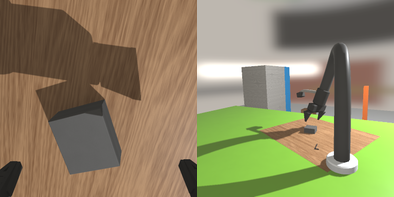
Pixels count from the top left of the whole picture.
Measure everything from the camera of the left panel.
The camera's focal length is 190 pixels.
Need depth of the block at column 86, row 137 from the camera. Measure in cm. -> 15 cm.
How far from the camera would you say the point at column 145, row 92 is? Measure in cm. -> 16 cm.
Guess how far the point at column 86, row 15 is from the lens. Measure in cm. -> 15 cm.
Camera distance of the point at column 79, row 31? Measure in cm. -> 15 cm.
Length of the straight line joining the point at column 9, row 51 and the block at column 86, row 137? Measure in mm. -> 101 mm.
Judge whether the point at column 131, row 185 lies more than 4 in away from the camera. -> Yes.
